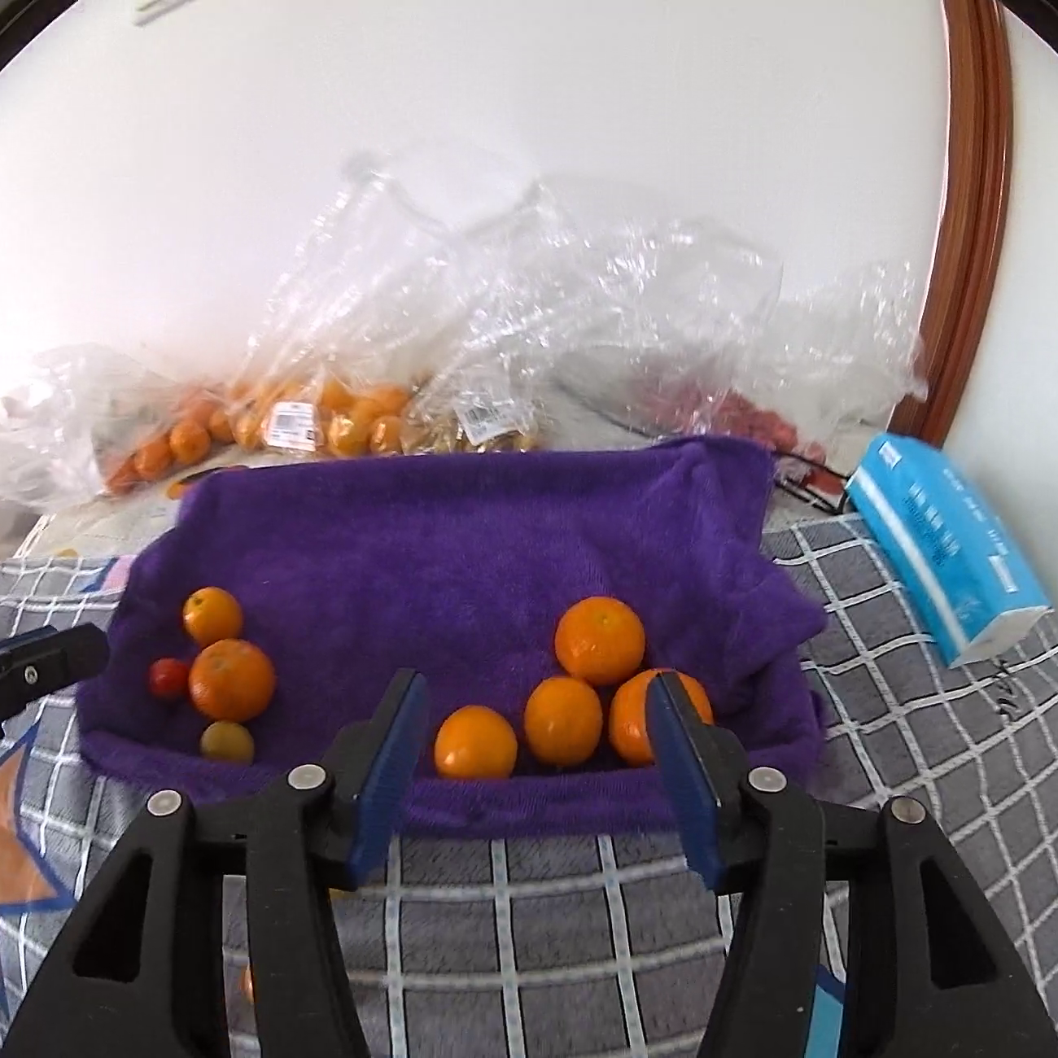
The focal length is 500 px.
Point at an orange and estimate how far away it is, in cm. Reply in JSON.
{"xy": [601, 633], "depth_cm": 21.1}
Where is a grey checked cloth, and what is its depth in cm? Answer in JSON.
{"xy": [561, 946], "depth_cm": 14.2}
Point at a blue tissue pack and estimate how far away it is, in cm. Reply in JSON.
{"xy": [968, 578], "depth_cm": 20.2}
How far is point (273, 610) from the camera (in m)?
0.249
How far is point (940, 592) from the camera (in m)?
0.223
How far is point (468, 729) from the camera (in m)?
0.175
